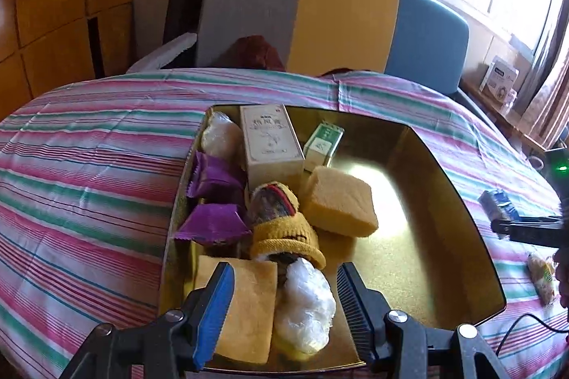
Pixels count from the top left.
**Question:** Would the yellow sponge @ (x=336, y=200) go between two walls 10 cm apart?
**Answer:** Yep.

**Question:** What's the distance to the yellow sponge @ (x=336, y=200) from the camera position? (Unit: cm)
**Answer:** 21.7

